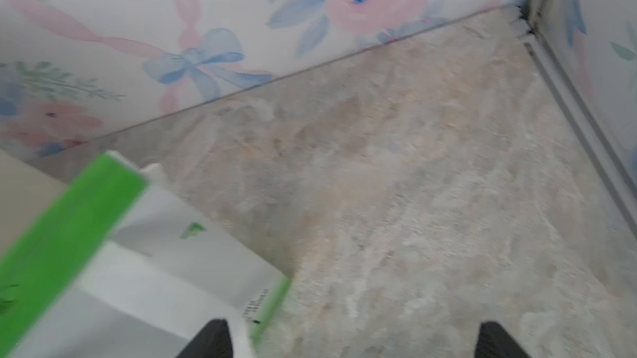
Straight-line distance, gripper fingertips to the bag at (36, 285)?

About 19.1 cm

